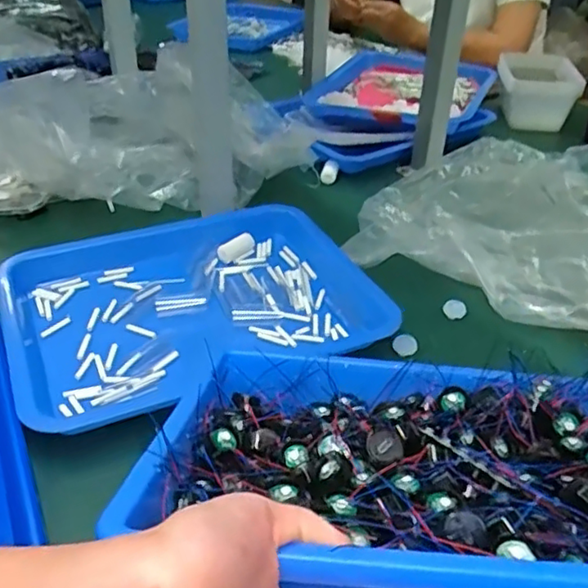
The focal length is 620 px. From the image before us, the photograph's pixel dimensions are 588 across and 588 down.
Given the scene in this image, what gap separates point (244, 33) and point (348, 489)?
56.70 inches

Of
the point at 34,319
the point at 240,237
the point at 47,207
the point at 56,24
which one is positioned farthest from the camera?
the point at 56,24

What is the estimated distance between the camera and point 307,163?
0.877 meters

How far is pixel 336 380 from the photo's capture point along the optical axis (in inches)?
18.30

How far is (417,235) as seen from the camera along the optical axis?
652 millimetres

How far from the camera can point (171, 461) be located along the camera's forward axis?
322 millimetres

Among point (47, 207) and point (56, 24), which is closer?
point (47, 207)

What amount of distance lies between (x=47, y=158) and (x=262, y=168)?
255 mm

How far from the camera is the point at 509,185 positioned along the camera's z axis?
31.32 inches

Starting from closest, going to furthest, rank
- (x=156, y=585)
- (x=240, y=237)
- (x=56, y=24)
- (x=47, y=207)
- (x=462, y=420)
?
(x=156, y=585)
(x=462, y=420)
(x=240, y=237)
(x=47, y=207)
(x=56, y=24)

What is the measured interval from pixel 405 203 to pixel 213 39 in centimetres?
30.8

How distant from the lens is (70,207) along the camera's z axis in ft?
2.483

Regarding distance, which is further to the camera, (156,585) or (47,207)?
(47,207)

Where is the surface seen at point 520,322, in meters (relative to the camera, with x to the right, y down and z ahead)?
(0.218, 0.028, 0.595)

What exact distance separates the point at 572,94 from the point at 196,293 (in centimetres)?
78.1

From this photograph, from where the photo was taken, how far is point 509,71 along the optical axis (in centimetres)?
112.3

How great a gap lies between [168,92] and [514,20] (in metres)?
0.931

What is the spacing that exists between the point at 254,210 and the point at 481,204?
26.7 centimetres

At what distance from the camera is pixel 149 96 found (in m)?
0.802

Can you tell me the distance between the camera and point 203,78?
774mm

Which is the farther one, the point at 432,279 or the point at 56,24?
the point at 56,24

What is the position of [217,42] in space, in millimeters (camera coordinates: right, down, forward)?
(-90, -296, 729)

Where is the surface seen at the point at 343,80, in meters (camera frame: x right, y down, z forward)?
(0.089, -0.388, 1.128)
